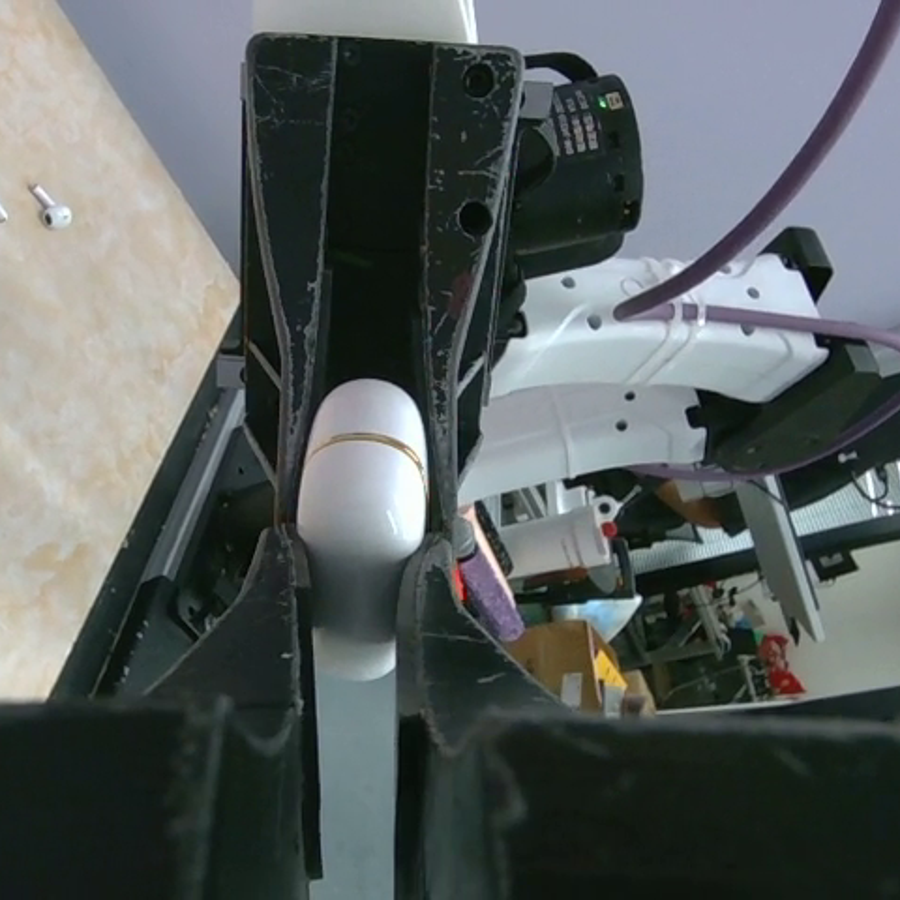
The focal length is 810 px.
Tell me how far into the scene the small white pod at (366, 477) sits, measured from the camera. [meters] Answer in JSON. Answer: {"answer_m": 0.133}
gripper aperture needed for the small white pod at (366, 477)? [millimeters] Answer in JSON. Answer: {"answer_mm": 21}
